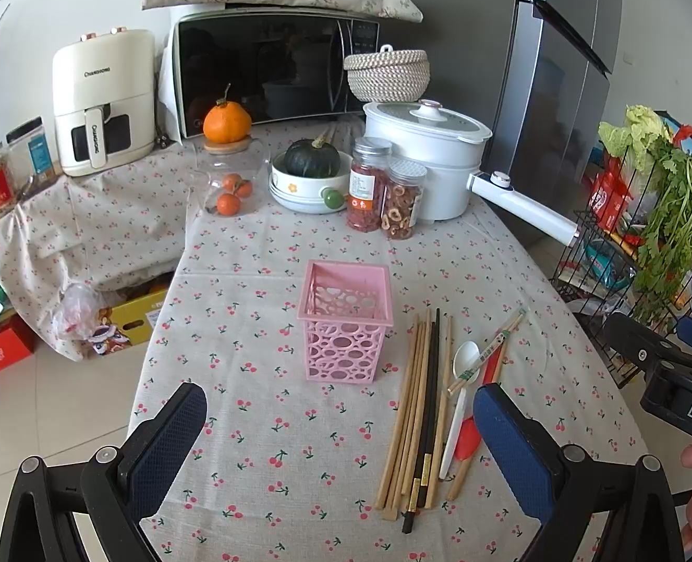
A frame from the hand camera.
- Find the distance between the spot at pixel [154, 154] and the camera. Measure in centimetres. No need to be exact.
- Approx. 56 cm
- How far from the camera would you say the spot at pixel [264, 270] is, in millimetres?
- Approx. 435 mm
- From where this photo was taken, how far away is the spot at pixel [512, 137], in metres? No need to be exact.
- Approx. 0.62 m
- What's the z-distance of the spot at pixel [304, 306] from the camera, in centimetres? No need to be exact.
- Approx. 26 cm
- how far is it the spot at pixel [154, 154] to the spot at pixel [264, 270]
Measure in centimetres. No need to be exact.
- Approx. 41 cm
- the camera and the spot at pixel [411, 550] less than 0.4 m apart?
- Yes
